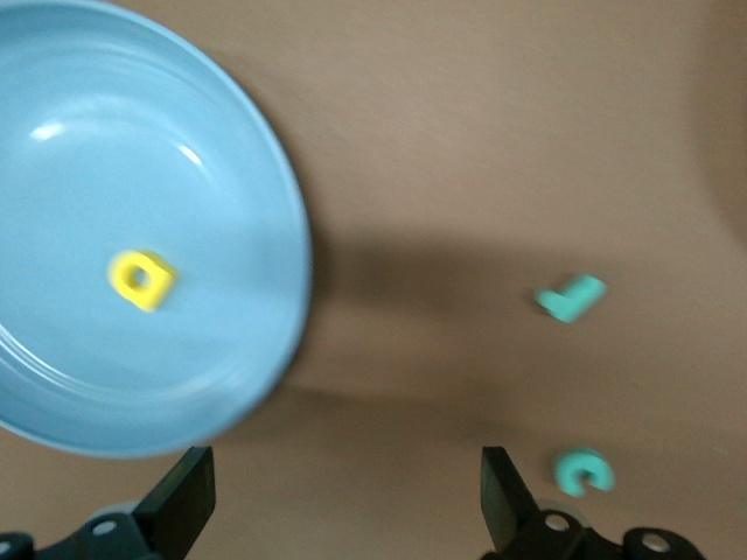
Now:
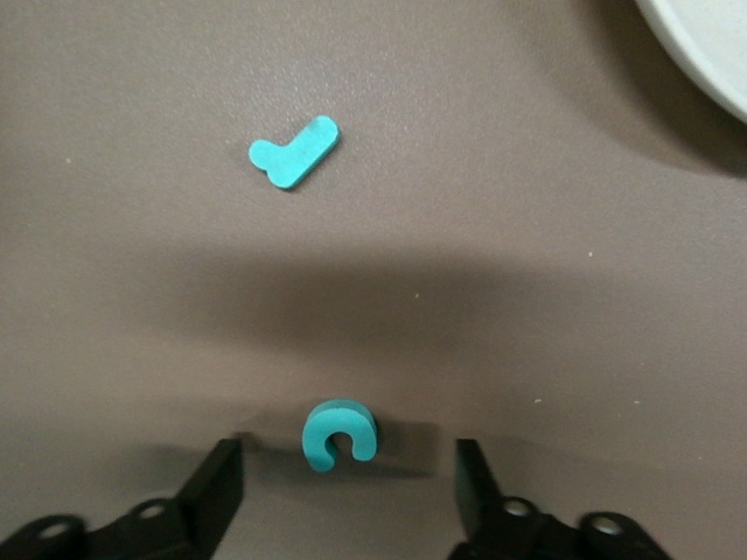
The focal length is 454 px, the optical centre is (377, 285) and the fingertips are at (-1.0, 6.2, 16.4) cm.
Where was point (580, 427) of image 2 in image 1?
out of view
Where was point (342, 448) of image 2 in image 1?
[587, 480]
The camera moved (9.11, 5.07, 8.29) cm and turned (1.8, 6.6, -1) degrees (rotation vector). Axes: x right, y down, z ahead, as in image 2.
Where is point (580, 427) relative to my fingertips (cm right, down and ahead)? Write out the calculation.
In image 1: out of view, so can't triangulate
Depth ≈ 16.0 cm
Right of the camera = (x − centre x) × depth ÷ focal length = (580 − 377) × 16.0 ÷ 454 = 7.2 cm
Down from the camera = (y − centre y) × depth ÷ focal length = (427 − 285) × 16.0 ÷ 454 = 5.0 cm
Offset = (right, down, depth) − fingertips = (7.2, 5.0, 16.0) − (-1.0, 6.2, 16.4) = (8.2, -1.2, -0.4) cm
Between the fingers? no
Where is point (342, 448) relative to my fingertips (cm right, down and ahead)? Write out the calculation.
In image 1: (587, 480)
Lens distortion: small
With the camera's turn undone = (587, 480) rotated by (-1.8, -6.6, 1) degrees = (525, 491)
Parallax in x = 525 − 342 = 183 px
Pixels from centre = 525 − 377 = 148 px
Depth = (focal length × move right − pixels from centre × move ahead) ÷ parallax = (454 × 9.11 − 148 × 8.29) ÷ 183 = (4135.94 − 1226.92) ÷ 183 = 2909.02 ÷ 183 = 15.9 cm
Right of the camera = (x − centre x) × depth ÷ focal length = (342 − 377) × 15.9 ÷ 454 = -1.2 cm
Down from the camera = (y − centre y) × depth ÷ focal length = (448 − 285) × 15.9 ÷ 454 = 5.7 cm
Offset = (right, down, depth) − fingertips = (-1.2, 5.7, 15.9) − (-1.0, 6.2, 16.4) = (-0.2, -0.5, -0.5) cm
Between the fingers? yes
